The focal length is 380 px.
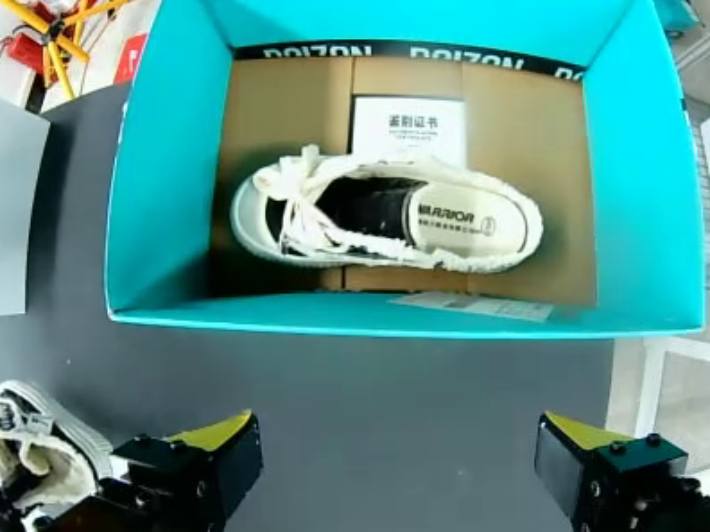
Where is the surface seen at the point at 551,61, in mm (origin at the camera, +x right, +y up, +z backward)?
(193, 216, -310)

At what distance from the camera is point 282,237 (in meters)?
0.298

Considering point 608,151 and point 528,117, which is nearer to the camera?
point 608,151

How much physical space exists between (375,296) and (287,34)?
10.75 inches

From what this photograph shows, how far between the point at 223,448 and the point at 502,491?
355 millimetres

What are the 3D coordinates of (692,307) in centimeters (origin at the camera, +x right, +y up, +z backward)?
(22.6, -2.4, -17.8)

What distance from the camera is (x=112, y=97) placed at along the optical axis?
402 mm

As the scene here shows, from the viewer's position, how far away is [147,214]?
0.836 ft

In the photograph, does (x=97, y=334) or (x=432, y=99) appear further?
(x=97, y=334)

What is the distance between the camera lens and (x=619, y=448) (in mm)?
67

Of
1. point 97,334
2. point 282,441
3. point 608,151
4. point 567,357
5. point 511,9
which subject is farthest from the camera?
point 97,334

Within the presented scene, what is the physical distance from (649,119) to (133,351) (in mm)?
560

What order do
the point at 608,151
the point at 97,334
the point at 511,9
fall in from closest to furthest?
the point at 511,9 < the point at 608,151 < the point at 97,334

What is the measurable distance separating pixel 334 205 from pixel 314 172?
0.101 feet

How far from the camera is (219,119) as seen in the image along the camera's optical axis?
36.0cm

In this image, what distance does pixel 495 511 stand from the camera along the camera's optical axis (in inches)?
12.71

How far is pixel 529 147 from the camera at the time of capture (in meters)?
0.335

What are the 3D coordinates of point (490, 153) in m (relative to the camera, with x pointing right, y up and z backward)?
(0.129, 0.112, -0.341)

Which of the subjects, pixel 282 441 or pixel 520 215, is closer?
pixel 520 215

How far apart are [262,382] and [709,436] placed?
0.858 meters

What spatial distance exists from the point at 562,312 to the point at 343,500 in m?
0.286

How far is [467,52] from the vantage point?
1.068 feet

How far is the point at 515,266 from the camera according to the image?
330 millimetres
